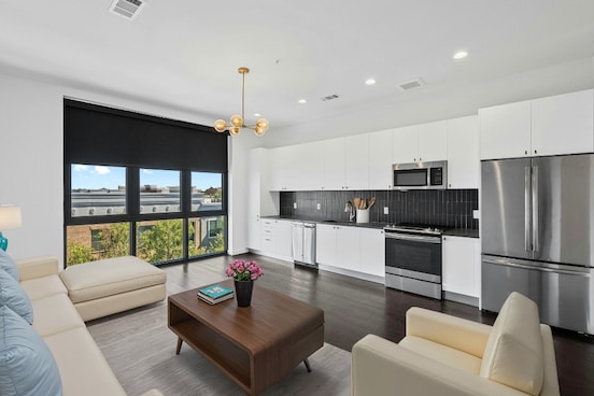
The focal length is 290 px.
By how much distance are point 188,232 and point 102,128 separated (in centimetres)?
233

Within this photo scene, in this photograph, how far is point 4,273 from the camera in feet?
6.60

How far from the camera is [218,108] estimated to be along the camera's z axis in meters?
5.04

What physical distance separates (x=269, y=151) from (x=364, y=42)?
12.1 feet

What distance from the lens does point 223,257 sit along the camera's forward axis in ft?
19.8

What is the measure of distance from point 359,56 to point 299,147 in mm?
2739

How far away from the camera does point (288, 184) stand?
608 centimetres

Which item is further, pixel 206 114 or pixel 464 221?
pixel 206 114

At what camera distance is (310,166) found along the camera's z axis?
18.6ft

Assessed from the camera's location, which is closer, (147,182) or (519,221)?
(519,221)

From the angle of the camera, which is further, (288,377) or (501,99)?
(501,99)

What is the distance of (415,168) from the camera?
4.33m

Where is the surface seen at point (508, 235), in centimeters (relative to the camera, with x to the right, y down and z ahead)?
(237, 41, 342)

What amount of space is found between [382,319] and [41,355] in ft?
9.98

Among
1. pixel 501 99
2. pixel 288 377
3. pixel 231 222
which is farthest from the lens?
pixel 231 222

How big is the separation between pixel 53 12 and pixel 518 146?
15.5 feet

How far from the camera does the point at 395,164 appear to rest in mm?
4537

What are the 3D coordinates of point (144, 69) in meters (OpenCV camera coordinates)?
(-1.86, -1.56, 3.41)

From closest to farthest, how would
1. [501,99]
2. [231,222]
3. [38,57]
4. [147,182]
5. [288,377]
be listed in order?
[288,377] → [38,57] → [501,99] → [147,182] → [231,222]

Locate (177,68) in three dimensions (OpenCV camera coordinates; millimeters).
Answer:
(-1450, -1562, 3404)

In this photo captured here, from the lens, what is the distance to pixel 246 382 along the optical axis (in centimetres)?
192

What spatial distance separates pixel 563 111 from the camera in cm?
314

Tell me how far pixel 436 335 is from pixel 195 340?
183 centimetres
